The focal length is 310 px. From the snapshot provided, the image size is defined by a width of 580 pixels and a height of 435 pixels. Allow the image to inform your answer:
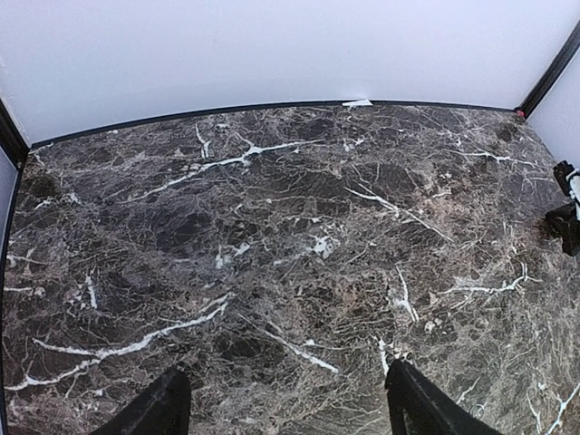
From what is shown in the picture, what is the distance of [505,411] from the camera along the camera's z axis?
26.5cm

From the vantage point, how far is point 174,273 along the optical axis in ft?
1.030

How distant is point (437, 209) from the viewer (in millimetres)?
410

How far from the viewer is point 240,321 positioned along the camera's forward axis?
298mm

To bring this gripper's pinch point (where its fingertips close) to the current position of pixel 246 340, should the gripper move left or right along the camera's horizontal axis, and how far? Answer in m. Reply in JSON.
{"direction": "left", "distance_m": 0.038}

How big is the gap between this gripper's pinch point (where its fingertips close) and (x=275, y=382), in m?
0.206

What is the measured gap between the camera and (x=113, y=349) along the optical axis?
262 mm

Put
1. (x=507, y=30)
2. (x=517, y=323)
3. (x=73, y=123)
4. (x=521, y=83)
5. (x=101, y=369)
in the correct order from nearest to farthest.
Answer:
(x=101, y=369)
(x=517, y=323)
(x=73, y=123)
(x=507, y=30)
(x=521, y=83)

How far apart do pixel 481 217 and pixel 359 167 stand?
21.3 centimetres

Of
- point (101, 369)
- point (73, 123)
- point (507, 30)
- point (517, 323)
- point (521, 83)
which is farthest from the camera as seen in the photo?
point (521, 83)

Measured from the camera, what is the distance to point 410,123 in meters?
0.505

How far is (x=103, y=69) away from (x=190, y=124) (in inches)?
6.16

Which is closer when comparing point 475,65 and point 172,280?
point 172,280

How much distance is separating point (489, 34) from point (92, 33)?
69.0cm

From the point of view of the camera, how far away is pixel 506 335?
12.57 inches

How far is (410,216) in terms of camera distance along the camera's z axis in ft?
1.300

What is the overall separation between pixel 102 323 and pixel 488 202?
22.27 inches

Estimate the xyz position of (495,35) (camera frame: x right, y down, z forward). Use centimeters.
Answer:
(43.3, -37.3, 45.3)

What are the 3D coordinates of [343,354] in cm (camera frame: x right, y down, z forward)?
(6.2, 13.8, 29.3)

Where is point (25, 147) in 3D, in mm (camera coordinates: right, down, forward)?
(-429, -120, 387)

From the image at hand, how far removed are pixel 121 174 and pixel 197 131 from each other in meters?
0.123

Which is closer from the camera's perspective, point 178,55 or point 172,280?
point 172,280

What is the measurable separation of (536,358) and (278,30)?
595mm

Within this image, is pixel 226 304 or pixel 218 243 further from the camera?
pixel 218 243

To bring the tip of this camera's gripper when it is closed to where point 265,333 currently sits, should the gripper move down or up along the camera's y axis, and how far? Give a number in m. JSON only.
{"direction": "down", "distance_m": 0.059}

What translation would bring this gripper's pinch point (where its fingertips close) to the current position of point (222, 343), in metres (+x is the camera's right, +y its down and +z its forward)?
(-0.061, 0.067, 0.192)

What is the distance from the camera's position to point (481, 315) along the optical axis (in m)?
0.331
